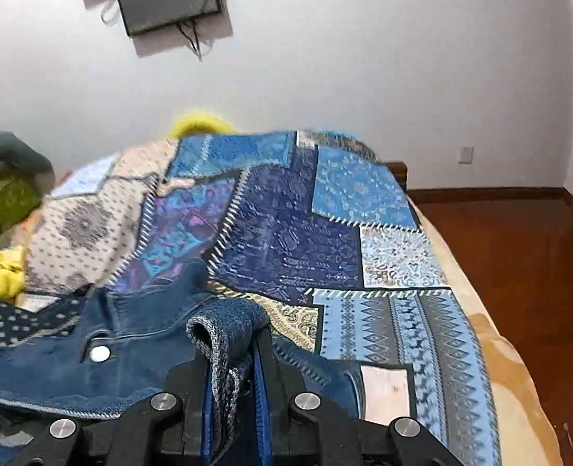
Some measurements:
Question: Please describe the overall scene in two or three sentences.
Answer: The photo shows an indoor room with a plain pale wall and a reddish-brown surface on the right. A patchwork cover in blue, cream and other patterned fabrics fills much of the view, with a blue denim garment lying on it. The dark fingers of a gripper are visible at the bottom, where part of the denim is bunched up.

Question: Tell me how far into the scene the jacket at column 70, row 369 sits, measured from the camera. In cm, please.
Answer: Approximately 25.9 cm

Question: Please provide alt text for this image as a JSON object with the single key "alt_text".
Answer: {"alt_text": "A dark gripper at a blue denim garment lying on a colourful patchwork cover, with a plain pale wall behind."}

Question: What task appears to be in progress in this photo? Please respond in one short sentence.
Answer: The gripper appears to be handling or folding a denim garment.

